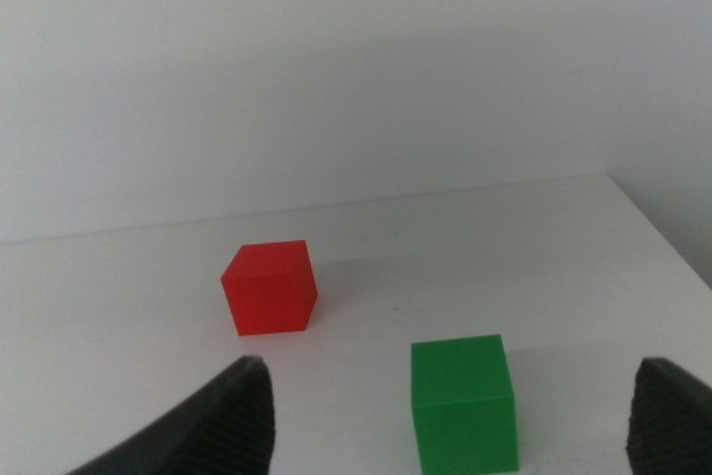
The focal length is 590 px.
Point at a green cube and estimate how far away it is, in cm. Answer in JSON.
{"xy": [462, 387], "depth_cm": 28.3}
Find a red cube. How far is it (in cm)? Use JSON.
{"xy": [268, 276], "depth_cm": 41.4}
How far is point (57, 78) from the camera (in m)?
0.58
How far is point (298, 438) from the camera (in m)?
0.34
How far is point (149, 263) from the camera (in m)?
0.57
